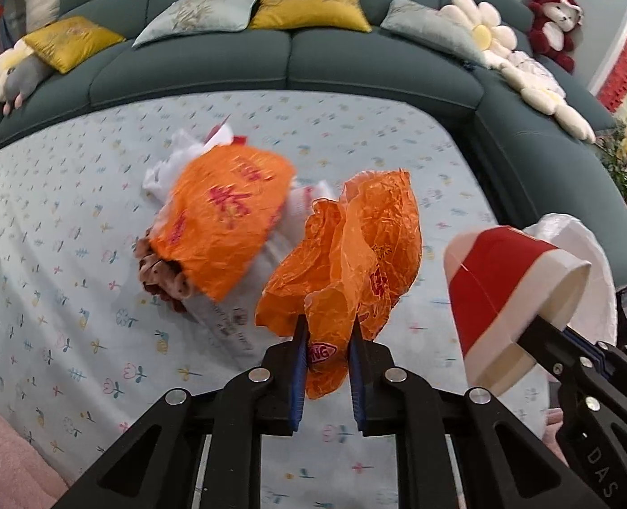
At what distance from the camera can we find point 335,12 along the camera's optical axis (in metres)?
0.686

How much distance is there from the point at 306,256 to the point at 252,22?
40.08 inches

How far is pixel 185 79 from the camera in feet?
2.098

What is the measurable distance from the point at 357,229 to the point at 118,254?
0.819 feet

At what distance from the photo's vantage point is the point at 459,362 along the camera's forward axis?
0.220 metres

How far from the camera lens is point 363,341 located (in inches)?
3.80

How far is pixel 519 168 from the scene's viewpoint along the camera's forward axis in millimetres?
614

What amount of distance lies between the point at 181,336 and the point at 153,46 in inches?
38.35

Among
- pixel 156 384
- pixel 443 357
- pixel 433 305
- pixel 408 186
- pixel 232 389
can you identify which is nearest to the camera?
pixel 232 389

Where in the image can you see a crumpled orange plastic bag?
(353, 246)

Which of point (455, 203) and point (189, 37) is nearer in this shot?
point (455, 203)

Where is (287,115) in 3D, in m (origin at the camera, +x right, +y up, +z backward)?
(-0.041, 0.206, -0.375)

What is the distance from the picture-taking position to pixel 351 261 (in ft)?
0.383

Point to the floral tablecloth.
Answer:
(57,228)

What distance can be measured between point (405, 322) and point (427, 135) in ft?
1.035

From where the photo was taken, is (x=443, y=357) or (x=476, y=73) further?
(x=476, y=73)

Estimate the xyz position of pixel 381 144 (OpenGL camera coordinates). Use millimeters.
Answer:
(94, 155, -361)

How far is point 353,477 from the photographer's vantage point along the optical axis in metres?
0.164

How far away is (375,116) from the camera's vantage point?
0.400 m
